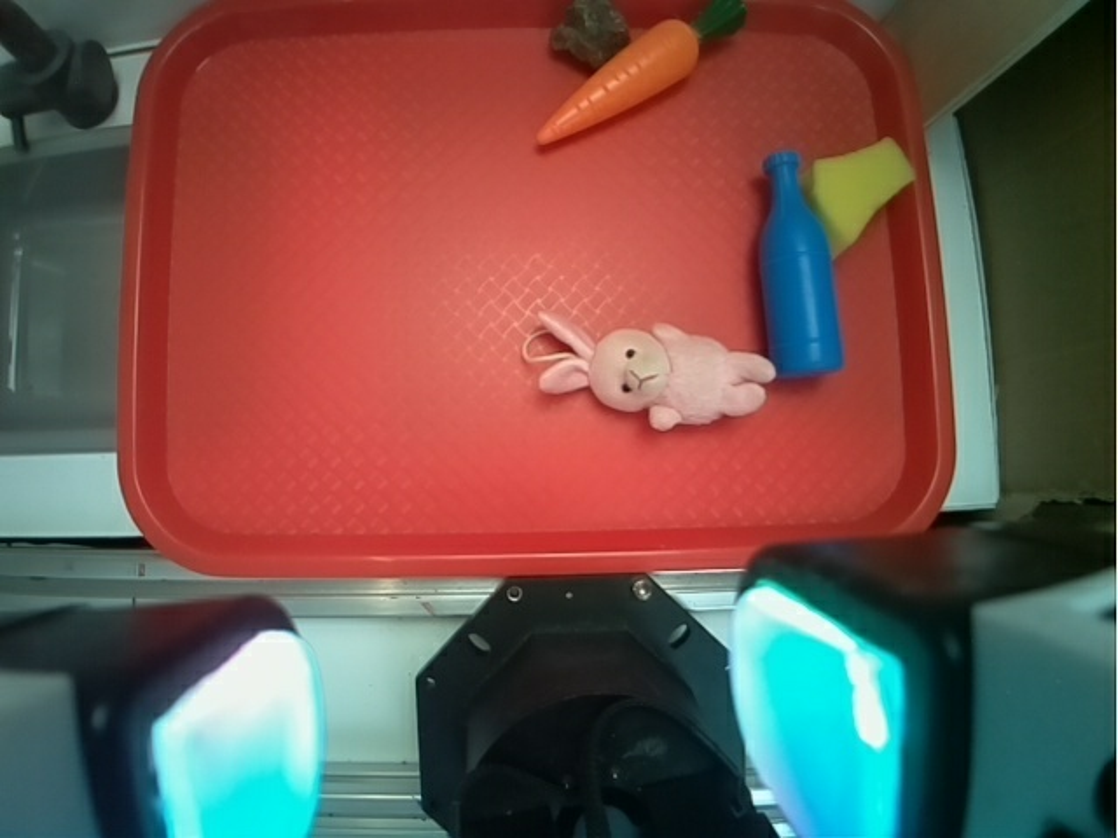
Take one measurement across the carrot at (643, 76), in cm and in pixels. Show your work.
Actual size ≈ 2.7 cm
Edge pixels: (625, 47), (655, 95)
Size in the image = √((655 - 625)² + (95 - 47)²) = 57 px
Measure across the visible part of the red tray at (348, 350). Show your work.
Actual size ≈ 40.8 cm
Edge pixels: (123, 288), (942, 288)
Size in the image = 942 - 123 = 819 px
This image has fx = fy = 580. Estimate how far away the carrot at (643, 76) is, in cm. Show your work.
Depth = focal length · actual size / size in the image = 580 · 2.7 / 57 = 27.5 cm
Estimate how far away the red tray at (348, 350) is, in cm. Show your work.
Depth = focal length · actual size / size in the image = 580 · 40.8 / 819 = 28.9 cm
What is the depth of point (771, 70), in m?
0.30
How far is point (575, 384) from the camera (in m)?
0.27
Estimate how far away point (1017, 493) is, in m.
0.29
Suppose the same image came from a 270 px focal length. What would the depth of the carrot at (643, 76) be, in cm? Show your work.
Depth = focal length · actual size / size in the image = 270 · 2.7 / 57 = 12.8 cm
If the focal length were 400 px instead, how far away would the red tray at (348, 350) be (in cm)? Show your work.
Depth = focal length · actual size / size in the image = 400 · 40.8 / 819 = 19.9 cm
